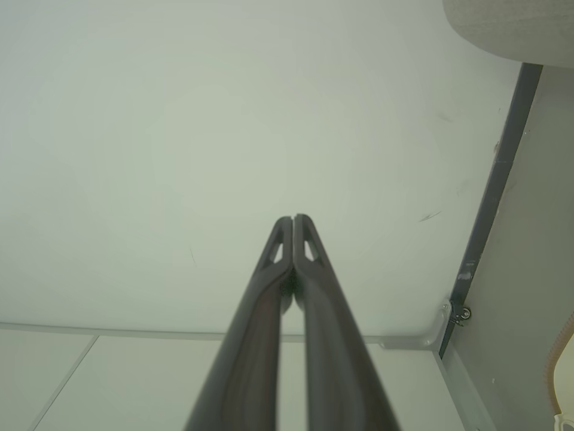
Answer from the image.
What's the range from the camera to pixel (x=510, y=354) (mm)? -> About 752 millimeters
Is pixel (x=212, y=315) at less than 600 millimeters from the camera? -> No
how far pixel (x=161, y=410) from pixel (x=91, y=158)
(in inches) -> About 28.9 inches
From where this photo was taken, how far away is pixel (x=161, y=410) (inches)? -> About 32.9 inches
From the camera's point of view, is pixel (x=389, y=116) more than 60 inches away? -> No
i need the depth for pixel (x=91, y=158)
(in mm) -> About 746 millimeters
